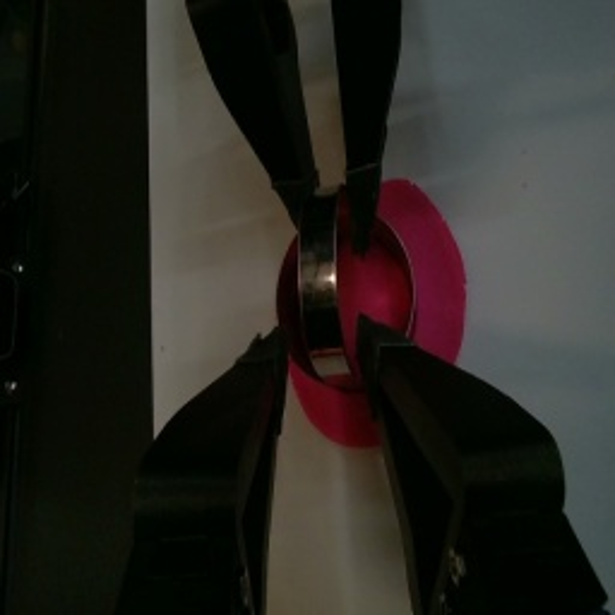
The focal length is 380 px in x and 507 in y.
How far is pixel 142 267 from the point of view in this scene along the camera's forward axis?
0.19 meters

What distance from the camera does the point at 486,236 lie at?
15.2cm

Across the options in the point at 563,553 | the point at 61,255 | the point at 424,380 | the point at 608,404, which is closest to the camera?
the point at 563,553

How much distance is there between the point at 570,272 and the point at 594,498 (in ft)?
0.21

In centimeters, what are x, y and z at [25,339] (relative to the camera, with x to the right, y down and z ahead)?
(-14.9, 1.3, 19.8)

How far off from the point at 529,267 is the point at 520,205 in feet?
0.06

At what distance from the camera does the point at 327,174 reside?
0.560 ft

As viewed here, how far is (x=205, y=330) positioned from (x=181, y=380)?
2.1cm

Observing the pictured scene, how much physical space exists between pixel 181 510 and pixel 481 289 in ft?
0.42

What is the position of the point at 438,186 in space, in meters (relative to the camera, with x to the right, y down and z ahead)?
(0.056, -0.038, 0.158)

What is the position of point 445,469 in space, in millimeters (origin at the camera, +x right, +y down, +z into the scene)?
(30, 26, 81)

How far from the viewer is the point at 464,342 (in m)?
0.15

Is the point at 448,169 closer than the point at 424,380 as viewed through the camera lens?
No

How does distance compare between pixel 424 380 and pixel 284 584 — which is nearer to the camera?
pixel 424 380

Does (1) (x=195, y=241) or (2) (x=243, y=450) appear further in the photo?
(1) (x=195, y=241)

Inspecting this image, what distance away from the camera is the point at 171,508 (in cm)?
7.0

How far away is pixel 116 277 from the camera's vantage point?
0.19 metres

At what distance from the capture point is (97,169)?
19.8cm

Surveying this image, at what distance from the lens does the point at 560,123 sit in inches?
5.88

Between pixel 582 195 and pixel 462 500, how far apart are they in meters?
0.12

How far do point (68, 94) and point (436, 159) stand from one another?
198 millimetres

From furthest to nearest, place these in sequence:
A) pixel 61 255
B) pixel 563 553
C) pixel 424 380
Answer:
pixel 61 255 > pixel 424 380 > pixel 563 553

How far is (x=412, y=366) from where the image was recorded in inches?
4.20
